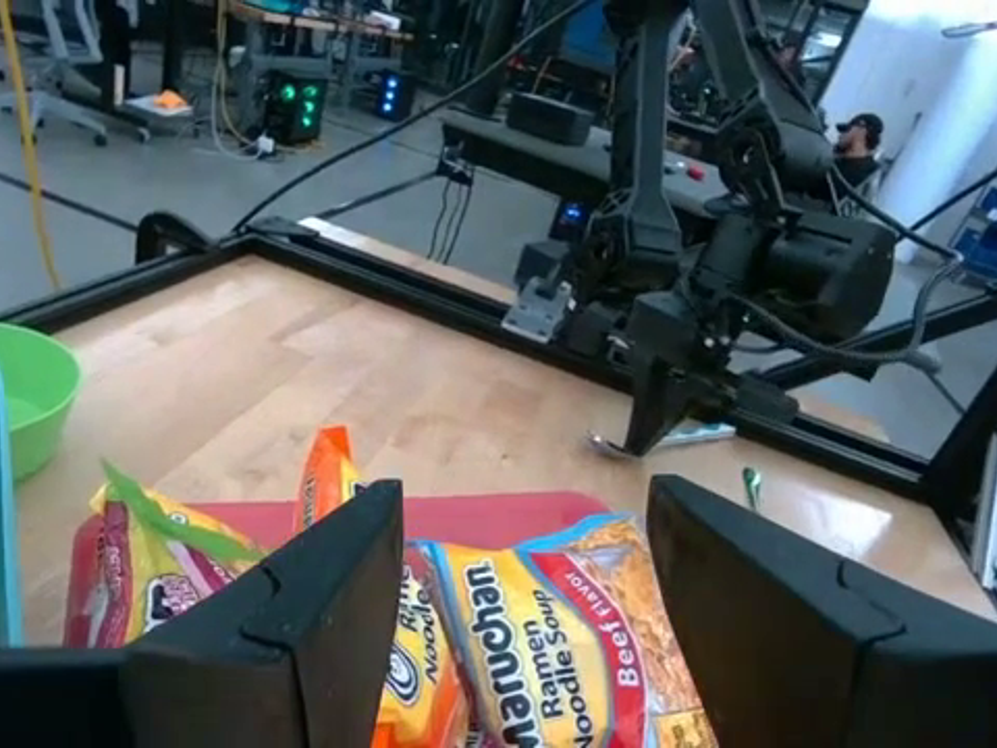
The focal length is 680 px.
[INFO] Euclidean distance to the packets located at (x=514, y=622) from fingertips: 18 centimetres
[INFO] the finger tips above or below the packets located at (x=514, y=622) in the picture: above
